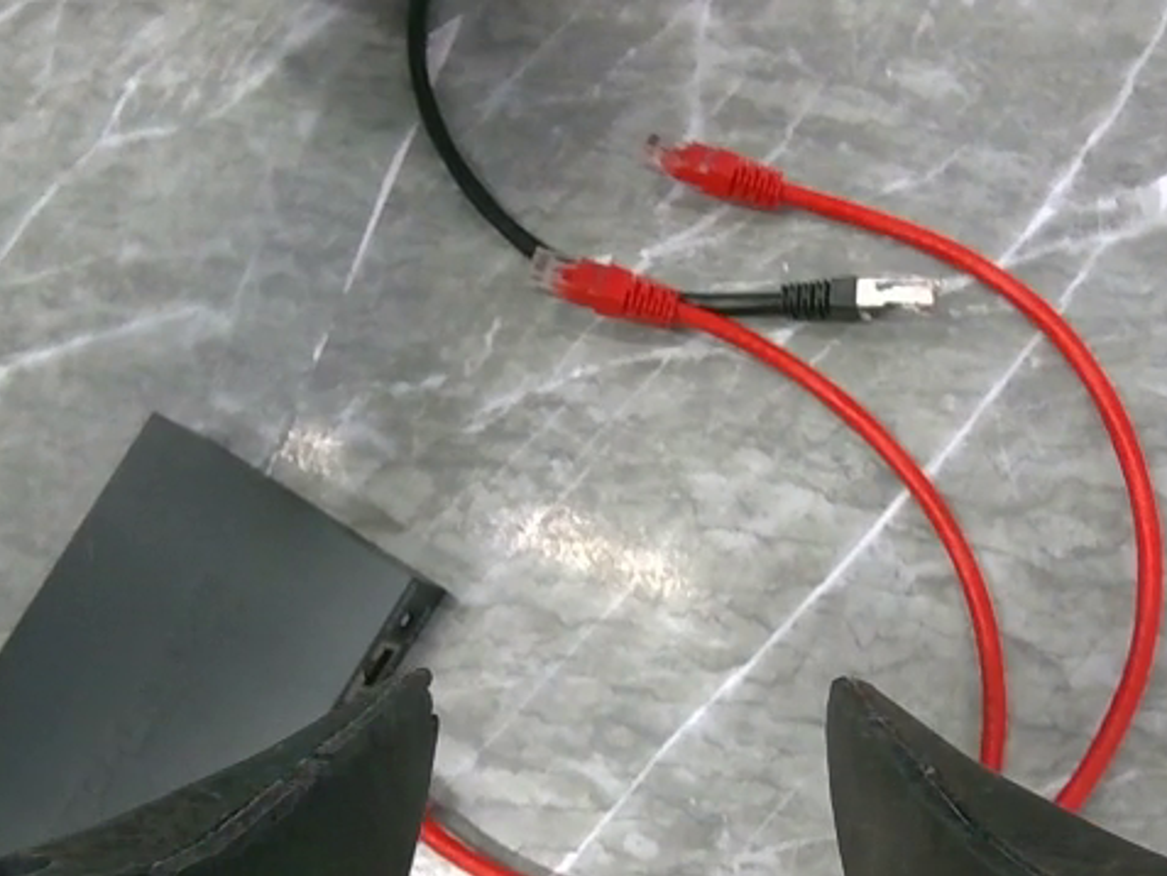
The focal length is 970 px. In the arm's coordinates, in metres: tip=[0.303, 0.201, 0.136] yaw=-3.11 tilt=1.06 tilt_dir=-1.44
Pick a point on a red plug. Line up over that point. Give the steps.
Red plug: pixel (730, 177)
Spot straight below the gripper: (723, 726)
Offset right in the image ~ 0.006 m
Offset up in the image ~ 0.161 m
Image right, in the arm's axes = (cos(yaw), sin(yaw)) = (cos(-3.11), sin(-3.11)) = (-1.000, -0.032)
Image up, in the arm's axes = (-sin(yaw), cos(yaw)) = (0.032, -1.000)
Move = offset right * image right + offset up * image up = 0.006 * (-1.000, -0.032) + 0.161 * (0.032, -1.000) = (-0.001, -0.161) m
Goal = tip + move = (0.303, 0.201) + (-0.001, -0.161) = (0.302, 0.040) m
Length of the move = sqrt((-0.001)**2 + (-0.161)**2) = 0.161 m
Lined up already (within 0.02 m)? 0.161 >= 0.02, so no
